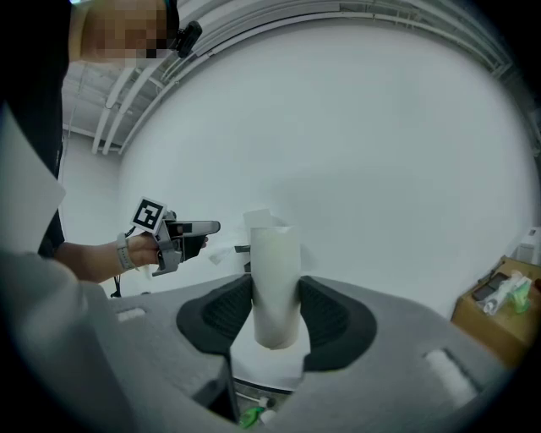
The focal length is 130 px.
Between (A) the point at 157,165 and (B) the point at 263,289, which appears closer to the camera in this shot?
(B) the point at 263,289

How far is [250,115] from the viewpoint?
0.46m

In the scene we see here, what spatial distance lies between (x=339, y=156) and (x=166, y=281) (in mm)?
1127

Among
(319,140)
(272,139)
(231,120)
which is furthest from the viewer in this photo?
(231,120)

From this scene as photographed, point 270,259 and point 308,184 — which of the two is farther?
point 308,184

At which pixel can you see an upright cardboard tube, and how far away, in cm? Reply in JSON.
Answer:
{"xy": [275, 287], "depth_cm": 9.8}

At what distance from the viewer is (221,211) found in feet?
1.61

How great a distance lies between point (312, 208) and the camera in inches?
15.00

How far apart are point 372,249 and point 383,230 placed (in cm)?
6.8

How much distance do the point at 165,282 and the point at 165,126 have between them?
1172 mm

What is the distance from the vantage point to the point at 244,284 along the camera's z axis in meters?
0.10

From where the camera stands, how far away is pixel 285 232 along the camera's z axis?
0.10m

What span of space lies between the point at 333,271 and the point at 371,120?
1.729 feet

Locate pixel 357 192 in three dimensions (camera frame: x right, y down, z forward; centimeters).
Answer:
(25.6, -6.4, 33.8)

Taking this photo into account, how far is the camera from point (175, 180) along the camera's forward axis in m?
0.61

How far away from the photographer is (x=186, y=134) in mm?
604

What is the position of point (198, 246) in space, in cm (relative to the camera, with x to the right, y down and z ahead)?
(-17.9, 8.1, 28.2)

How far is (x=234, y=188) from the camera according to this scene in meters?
0.47
